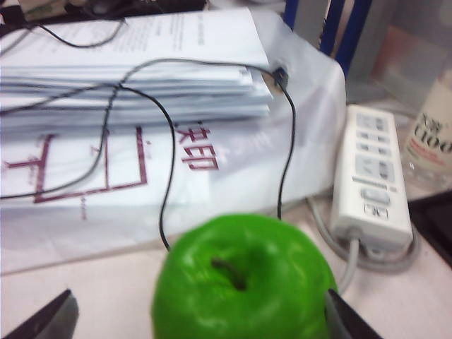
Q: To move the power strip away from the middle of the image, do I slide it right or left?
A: right
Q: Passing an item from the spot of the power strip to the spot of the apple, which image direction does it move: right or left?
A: left
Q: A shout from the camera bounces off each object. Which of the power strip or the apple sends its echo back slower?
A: the power strip
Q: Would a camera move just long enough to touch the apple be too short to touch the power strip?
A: yes
